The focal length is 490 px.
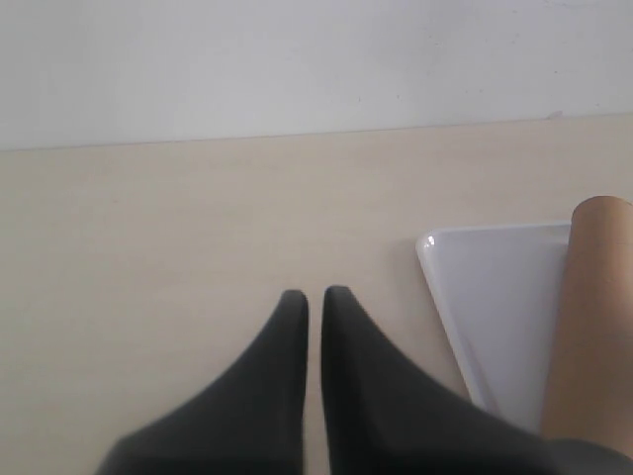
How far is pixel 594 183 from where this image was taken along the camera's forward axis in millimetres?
524

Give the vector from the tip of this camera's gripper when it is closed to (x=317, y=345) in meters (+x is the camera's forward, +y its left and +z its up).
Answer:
(0.234, -0.001, -0.063)

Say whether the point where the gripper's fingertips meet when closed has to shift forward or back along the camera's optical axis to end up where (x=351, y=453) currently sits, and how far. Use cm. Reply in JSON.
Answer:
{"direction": "back", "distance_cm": 4.7}

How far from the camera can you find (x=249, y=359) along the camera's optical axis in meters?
0.082

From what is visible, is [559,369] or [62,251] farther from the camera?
[62,251]

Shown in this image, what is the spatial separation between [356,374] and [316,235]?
0.389 metres

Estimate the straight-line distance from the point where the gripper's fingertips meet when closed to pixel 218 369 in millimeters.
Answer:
239

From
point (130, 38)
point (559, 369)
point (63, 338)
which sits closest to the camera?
point (559, 369)

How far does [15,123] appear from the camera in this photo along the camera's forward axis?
25.08 inches

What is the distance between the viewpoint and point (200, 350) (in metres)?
0.351

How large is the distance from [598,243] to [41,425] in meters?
0.392

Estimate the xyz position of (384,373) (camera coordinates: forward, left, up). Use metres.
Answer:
(0.078, -0.011, -0.025)

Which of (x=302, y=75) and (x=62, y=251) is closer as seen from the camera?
(x=62, y=251)

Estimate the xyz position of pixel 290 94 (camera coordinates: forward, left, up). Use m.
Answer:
(0.638, 0.032, 0.158)

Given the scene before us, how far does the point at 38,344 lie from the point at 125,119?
36.0cm

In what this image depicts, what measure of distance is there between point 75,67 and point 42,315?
1.133 feet

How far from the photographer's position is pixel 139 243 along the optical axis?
1.527 ft

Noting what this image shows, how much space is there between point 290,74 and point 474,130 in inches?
10.08

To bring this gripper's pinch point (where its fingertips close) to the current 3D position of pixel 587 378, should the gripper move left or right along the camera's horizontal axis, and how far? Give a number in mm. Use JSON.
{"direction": "right", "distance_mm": 146}

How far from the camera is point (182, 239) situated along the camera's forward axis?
469 millimetres

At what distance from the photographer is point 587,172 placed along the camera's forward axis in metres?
0.544

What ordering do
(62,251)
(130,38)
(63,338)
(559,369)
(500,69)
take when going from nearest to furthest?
1. (559,369)
2. (63,338)
3. (62,251)
4. (130,38)
5. (500,69)

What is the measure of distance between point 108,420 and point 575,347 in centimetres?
28.7

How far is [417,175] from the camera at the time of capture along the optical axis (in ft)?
1.826

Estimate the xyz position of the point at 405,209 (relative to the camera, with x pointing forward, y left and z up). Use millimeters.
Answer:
(497, -92, 6)

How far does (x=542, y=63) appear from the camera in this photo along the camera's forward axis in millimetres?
636

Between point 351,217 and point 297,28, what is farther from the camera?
point 297,28
